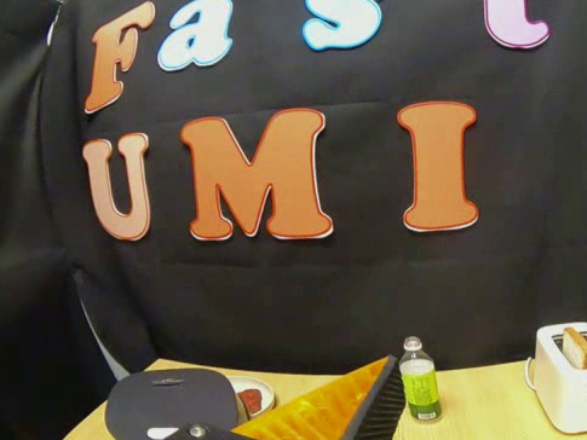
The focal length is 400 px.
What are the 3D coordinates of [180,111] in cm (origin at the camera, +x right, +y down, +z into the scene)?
(-31.3, -28.4, 93.5)

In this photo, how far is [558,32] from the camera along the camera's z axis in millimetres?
658

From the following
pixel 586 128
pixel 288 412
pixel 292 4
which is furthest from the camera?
pixel 292 4

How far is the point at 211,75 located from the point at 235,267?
1.689 ft

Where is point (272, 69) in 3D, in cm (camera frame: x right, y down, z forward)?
(-7.6, -38.0, 85.2)

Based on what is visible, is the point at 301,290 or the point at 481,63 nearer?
the point at 481,63

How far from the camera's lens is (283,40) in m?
0.84

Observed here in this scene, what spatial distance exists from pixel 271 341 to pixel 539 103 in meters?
0.92

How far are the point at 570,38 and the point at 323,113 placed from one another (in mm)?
631

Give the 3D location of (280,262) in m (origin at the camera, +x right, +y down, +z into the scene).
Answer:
(-0.035, 0.111, 0.913)

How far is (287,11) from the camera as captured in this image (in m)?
0.83

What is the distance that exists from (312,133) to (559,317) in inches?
30.16

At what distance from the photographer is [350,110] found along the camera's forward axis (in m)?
0.81

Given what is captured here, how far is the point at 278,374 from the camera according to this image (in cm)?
94.7

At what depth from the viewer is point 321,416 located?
0.366 ft

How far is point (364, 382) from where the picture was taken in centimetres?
13.5

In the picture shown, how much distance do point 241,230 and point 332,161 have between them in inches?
11.17

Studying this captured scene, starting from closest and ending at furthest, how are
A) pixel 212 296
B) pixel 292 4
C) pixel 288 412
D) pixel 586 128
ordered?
pixel 288 412
pixel 586 128
pixel 292 4
pixel 212 296

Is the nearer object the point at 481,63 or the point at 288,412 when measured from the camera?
the point at 288,412

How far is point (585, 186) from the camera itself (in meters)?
0.68

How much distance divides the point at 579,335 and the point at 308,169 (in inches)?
25.79

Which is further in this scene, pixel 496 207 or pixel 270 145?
pixel 270 145

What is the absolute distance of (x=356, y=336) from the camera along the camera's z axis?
897 mm
